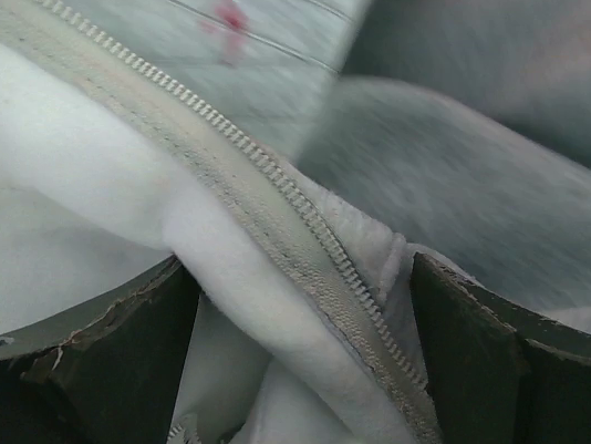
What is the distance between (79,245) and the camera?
131mm

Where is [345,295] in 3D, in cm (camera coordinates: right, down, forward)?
(1.3, 1.9, 11.3)

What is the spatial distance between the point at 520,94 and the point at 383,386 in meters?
0.130

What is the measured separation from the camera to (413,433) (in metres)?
0.116

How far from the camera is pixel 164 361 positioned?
0.116 metres

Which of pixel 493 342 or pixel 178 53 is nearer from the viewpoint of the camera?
pixel 493 342

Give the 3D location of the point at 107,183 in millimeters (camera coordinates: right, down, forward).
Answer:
(-47, -10, 108)

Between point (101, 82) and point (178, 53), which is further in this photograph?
point (178, 53)

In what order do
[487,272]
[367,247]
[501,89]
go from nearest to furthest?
[367,247]
[487,272]
[501,89]

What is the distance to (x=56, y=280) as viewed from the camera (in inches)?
5.08

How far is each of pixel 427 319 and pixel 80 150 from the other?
10.4 centimetres

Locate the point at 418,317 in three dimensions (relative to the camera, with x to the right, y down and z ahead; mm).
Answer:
(39, 30, 136)

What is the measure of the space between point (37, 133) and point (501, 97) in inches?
6.46

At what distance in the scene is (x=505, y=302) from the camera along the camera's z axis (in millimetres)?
98

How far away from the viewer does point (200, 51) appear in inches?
6.01

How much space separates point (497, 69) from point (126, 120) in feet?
0.483

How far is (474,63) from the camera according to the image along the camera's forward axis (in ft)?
0.577

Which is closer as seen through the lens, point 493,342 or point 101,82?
point 493,342

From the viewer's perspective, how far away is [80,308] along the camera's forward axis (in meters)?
0.096

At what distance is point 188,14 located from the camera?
152 mm

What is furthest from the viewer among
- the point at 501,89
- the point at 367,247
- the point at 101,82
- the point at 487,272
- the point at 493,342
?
the point at 501,89

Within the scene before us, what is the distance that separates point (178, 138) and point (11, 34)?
0.046 metres
